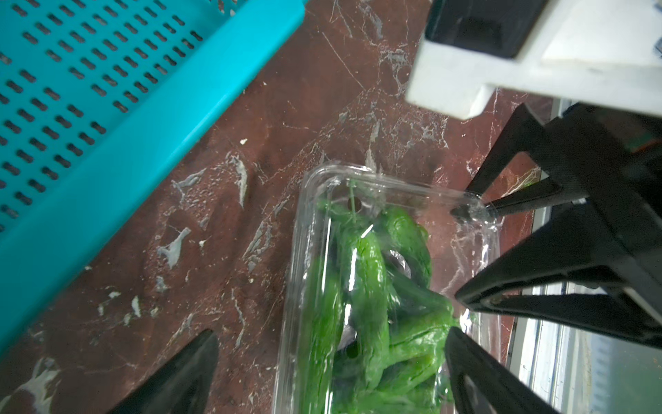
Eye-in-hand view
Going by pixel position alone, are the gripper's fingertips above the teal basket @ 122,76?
No.

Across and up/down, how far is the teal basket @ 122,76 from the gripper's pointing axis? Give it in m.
0.142 metres to the left and 0.091 metres up.

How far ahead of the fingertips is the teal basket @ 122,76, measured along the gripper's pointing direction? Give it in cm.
Around 11.6 centimetres.

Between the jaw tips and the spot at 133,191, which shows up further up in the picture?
The spot at 133,191.

